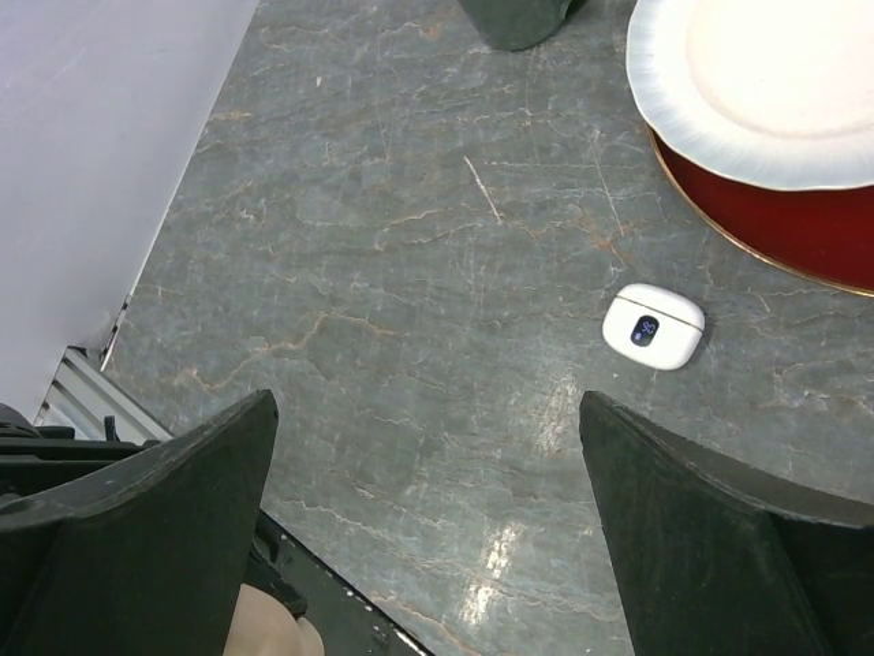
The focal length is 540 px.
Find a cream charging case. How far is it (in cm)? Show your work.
Location: (653, 327)
Edge pixels: (609, 307), (697, 345)
Size in the image = sqrt((697 - 609)^2 + (345 - 307)^2) = 96 px
True size: about 5.3 cm
Depth = focal length * true size / size in the image = 540 * 5.3 / 96 = 29.8 cm
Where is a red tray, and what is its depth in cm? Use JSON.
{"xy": [814, 235], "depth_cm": 29.4}
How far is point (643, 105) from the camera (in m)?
0.313
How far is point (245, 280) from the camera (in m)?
0.514
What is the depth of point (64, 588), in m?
0.064
